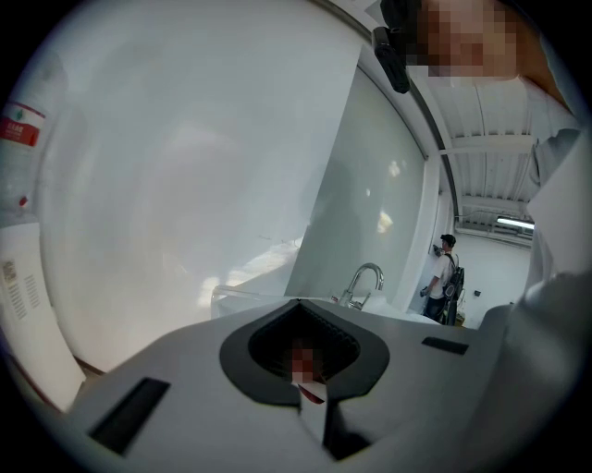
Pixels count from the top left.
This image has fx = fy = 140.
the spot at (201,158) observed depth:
31.5 centimetres
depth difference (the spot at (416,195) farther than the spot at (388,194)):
32.1 centimetres
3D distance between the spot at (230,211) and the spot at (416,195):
186.4 centimetres
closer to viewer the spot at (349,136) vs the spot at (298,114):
The spot at (298,114)
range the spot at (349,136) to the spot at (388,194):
55.4 centimetres
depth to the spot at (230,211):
37.6 centimetres
